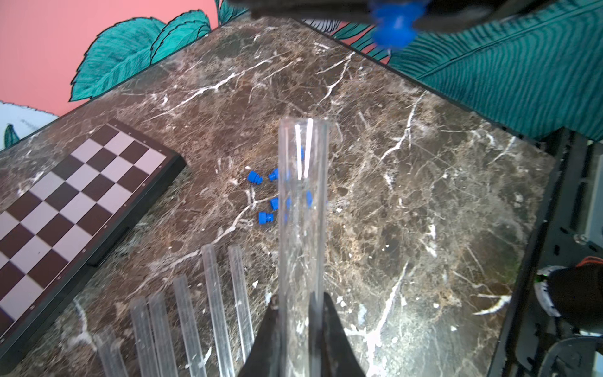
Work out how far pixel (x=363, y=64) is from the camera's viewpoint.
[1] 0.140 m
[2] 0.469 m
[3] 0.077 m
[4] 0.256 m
[2] 0.469 m
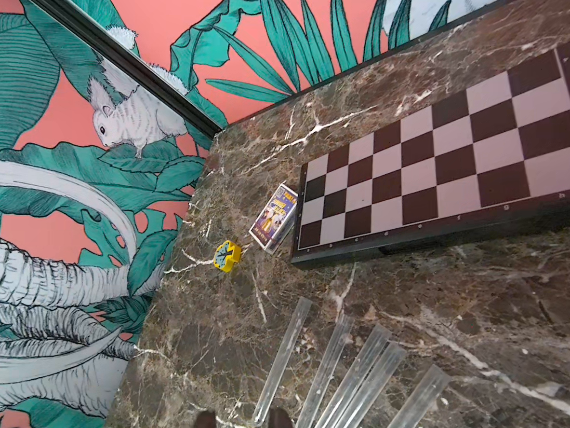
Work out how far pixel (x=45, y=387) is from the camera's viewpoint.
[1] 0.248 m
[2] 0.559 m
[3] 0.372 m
[2] 0.559 m
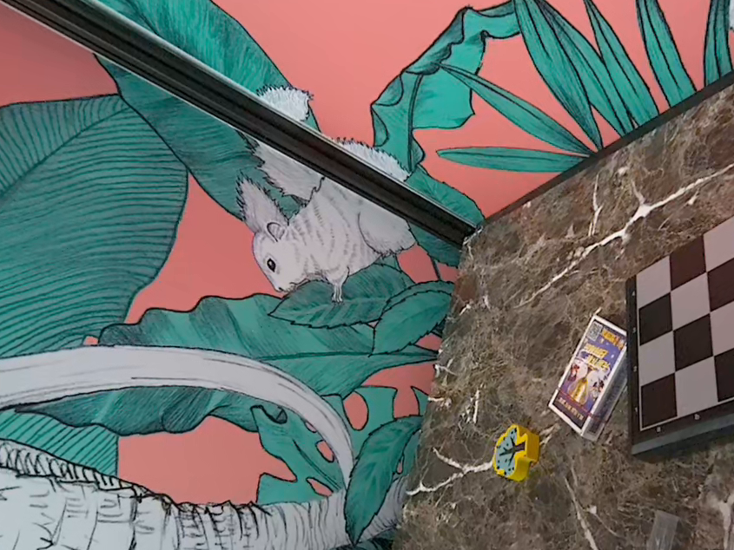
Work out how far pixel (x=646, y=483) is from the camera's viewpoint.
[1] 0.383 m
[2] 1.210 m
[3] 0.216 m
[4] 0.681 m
[1] 0.383 m
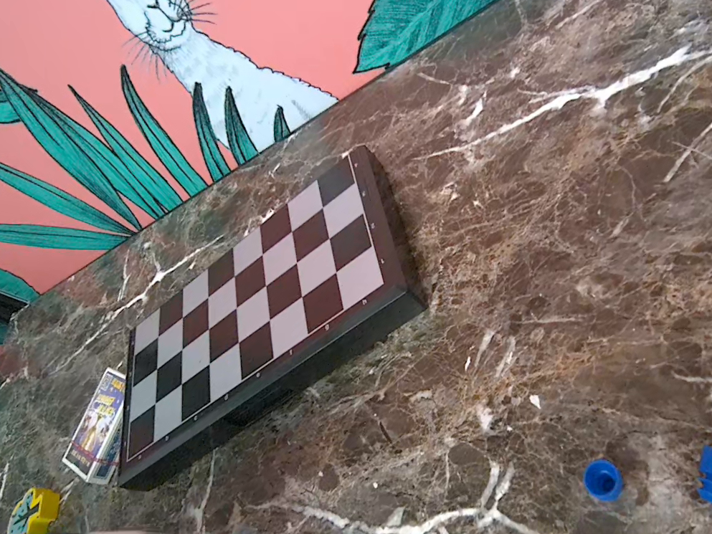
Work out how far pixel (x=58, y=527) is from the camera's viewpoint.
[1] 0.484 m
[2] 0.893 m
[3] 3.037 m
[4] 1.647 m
[1] 0.484 m
